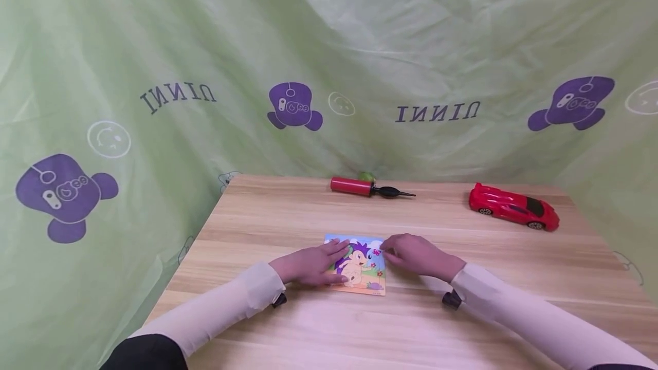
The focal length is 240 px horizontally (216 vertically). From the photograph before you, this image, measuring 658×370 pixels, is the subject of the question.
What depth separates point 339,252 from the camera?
0.557 metres

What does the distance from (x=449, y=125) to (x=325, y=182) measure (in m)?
0.386

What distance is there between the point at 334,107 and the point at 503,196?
19.95 inches

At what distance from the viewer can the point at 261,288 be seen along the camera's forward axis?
40.5cm

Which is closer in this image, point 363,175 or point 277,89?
point 277,89

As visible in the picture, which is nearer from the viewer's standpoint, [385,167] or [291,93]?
[291,93]

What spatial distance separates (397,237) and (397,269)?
0.444 feet

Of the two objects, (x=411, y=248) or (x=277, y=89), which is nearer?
(x=411, y=248)

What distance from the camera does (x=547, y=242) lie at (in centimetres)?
56.3

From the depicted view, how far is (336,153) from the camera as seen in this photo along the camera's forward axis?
69.6 cm

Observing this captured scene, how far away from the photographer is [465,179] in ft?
2.280

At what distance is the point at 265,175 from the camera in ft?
2.599

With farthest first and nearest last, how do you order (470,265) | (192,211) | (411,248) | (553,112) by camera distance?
(192,211) > (553,112) > (411,248) > (470,265)

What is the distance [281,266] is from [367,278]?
200mm

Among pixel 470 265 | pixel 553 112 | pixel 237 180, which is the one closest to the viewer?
pixel 470 265

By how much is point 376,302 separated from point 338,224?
22.7 cm

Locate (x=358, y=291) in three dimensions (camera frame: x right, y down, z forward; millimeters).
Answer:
(60, 250, 508)

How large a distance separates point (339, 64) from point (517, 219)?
59.2 centimetres

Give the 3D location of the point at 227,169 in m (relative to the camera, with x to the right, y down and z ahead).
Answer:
(-0.331, -0.055, 0.776)

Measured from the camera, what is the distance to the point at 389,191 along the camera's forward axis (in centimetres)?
69.1

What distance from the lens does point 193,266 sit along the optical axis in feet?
1.904

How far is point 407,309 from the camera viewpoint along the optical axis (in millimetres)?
473

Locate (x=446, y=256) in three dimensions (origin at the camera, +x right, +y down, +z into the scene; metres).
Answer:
(0.210, 0.143, 0.432)
